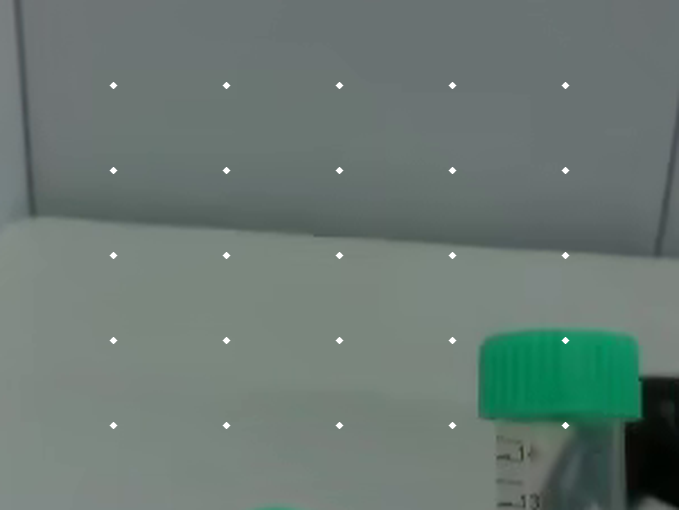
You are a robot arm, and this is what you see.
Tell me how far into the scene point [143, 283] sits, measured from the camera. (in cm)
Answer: 75.4 cm.
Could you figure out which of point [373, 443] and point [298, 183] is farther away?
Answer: Point [298, 183].
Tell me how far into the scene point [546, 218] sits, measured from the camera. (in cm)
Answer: 82.2 cm.
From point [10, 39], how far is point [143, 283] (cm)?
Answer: 16.2 cm.
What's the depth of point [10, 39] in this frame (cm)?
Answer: 78.4 cm.
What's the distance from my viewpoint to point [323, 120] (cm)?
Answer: 80.5 cm.
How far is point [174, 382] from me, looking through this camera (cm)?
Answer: 65.1 cm.
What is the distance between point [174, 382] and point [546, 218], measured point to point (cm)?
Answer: 27.6 cm.
